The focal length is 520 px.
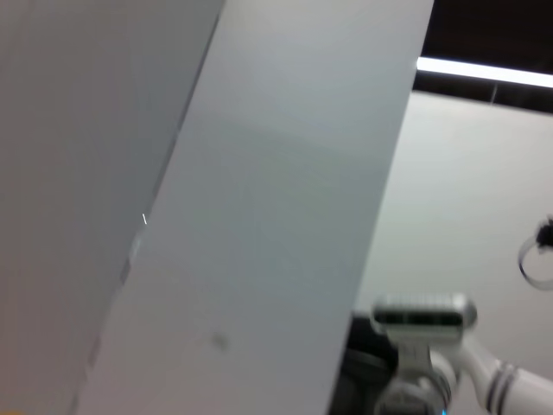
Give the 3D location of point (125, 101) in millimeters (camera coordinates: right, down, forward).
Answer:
(-228, -171, 836)

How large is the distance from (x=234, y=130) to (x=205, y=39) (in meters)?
0.200

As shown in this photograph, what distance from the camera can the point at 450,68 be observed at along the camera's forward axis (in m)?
4.028

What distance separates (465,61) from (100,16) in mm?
3803

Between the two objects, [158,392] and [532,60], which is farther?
[532,60]

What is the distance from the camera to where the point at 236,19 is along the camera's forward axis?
3.494ft

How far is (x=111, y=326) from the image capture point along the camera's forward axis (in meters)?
0.917

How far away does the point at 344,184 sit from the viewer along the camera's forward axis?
950 millimetres

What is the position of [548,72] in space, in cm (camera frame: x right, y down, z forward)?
(201.3, -100.0, 384.9)

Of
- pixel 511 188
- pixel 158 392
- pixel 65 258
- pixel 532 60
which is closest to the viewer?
pixel 65 258

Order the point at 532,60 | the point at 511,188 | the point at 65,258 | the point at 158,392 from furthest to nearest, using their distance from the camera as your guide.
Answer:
the point at 532,60 > the point at 511,188 > the point at 158,392 > the point at 65,258

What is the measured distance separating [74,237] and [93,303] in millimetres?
141

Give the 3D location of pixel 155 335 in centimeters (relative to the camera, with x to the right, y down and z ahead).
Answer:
(-19.8, 21.6, 90.7)

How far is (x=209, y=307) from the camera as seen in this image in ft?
2.996

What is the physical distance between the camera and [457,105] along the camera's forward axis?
3.051 meters

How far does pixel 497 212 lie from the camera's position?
282.1 centimetres

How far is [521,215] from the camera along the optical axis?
2.801 metres

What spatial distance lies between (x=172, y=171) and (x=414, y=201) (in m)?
2.151

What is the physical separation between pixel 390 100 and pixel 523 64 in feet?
11.242

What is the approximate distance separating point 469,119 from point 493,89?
147.4 cm

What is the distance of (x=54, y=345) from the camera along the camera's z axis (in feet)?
2.609

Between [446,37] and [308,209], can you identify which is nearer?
[308,209]

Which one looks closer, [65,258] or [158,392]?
[65,258]
